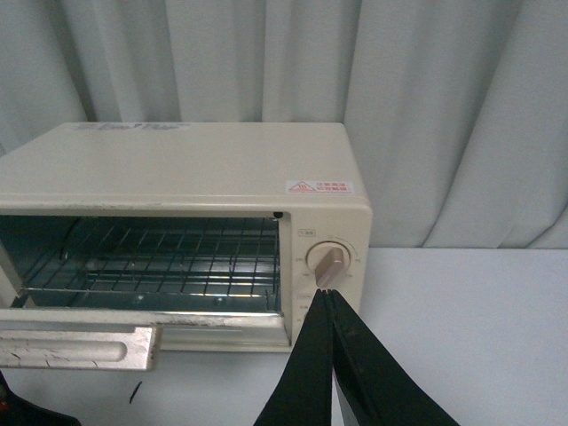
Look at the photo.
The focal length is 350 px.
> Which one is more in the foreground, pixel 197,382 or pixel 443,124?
pixel 197,382
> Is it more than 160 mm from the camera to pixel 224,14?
yes
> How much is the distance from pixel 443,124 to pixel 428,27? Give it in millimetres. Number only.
115
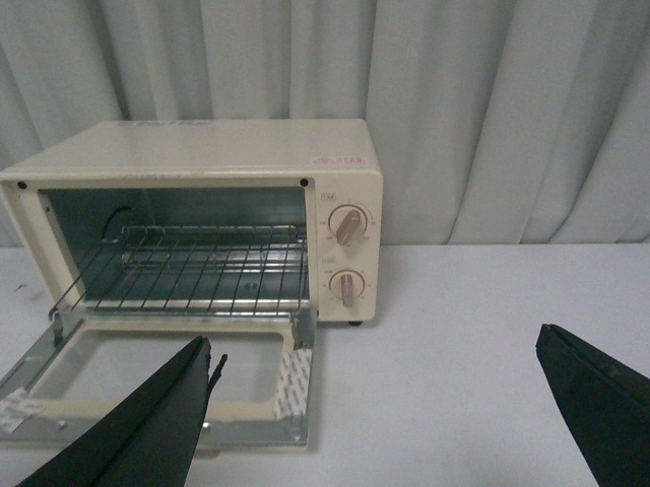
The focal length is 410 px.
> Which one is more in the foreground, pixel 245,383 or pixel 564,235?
pixel 245,383
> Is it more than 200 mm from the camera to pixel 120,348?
yes
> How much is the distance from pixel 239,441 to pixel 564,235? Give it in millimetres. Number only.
535
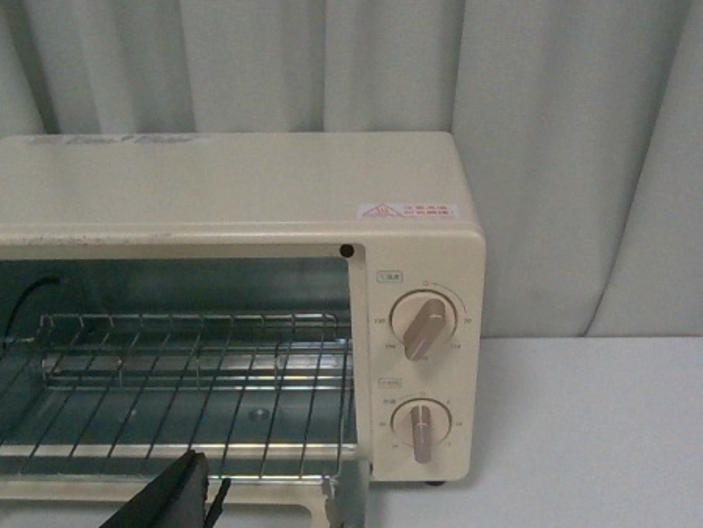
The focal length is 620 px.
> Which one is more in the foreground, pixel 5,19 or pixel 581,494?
pixel 581,494
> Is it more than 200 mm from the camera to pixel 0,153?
yes
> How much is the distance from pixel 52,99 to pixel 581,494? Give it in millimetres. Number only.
497
